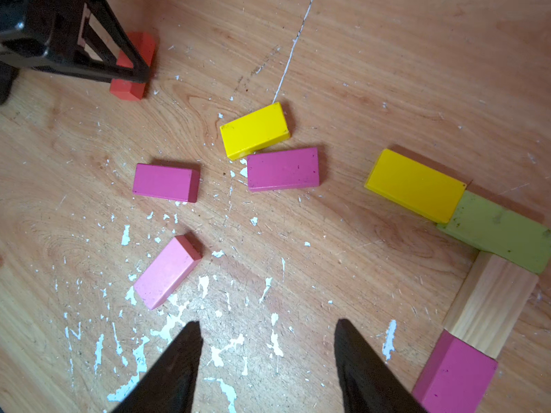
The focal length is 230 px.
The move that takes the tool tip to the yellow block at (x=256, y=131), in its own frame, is 1 cm to the left, 5 cm up and 15 cm forward.
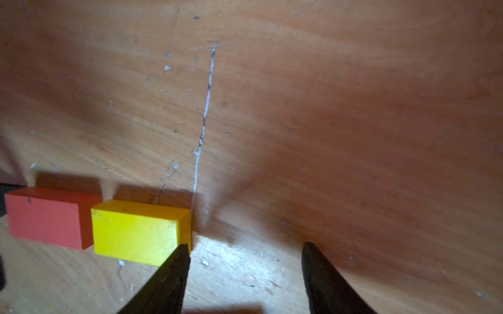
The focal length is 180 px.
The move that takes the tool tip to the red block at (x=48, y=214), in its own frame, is 13 cm to the left, 0 cm up and 2 cm forward.
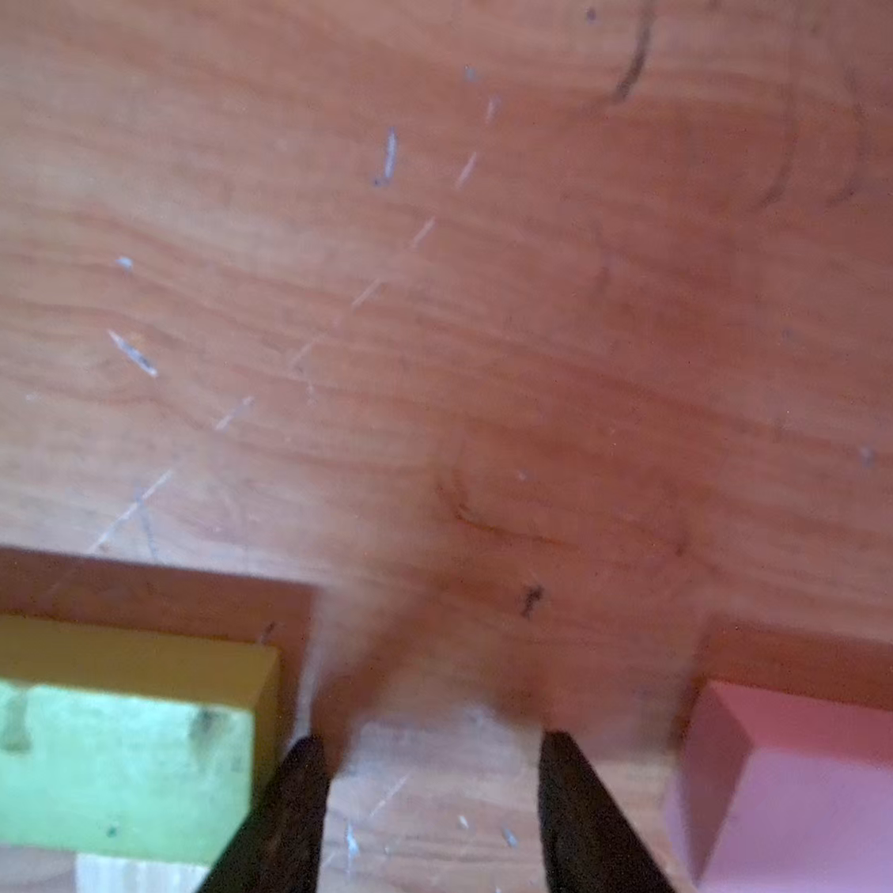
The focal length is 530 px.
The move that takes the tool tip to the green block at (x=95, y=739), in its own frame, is 5 cm to the left, 2 cm up and 1 cm back.
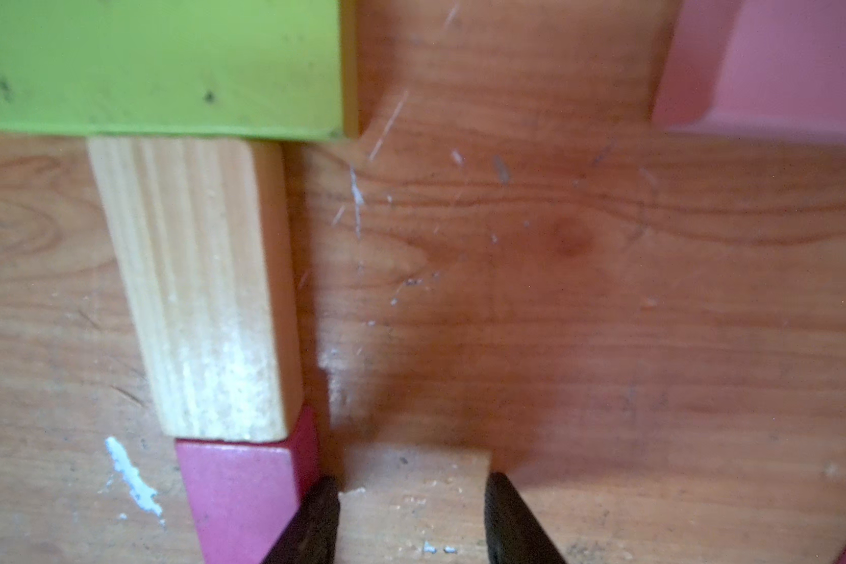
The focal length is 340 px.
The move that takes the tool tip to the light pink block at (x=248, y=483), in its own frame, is 4 cm to the left, 1 cm up and 1 cm back.
